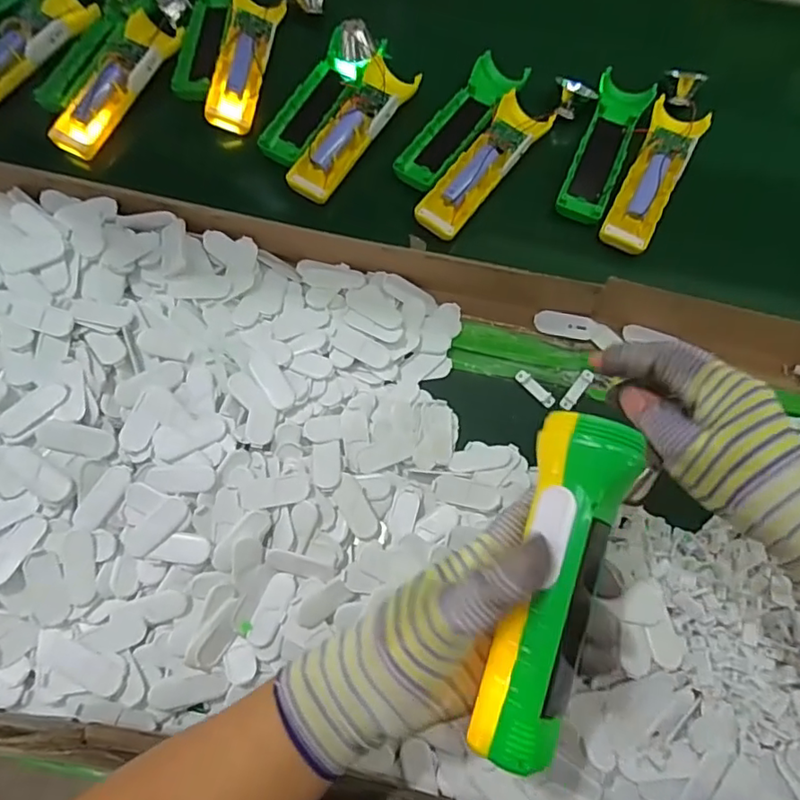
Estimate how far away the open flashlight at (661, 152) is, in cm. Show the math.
Edges: (701, 73), (622, 252)
Real size ≈ 17.9 cm
Size in pixels = sqrt((701 - 622)^2 + (252 - 73)^2) = 196 px
Focal length ≈ 570 px
Distance = focal length * real size / size in pixels = 570 * 17.9 / 196 = 52.1 cm
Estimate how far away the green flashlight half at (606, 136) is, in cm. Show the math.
Edges: (611, 67), (557, 212)
Real size ≈ 14.5 cm
Size in pixels = sqrt((611 - 557)^2 + (212 - 67)^2) = 155 px
Distance = focal length * real size / size in pixels = 570 * 14.5 / 155 = 53.3 cm
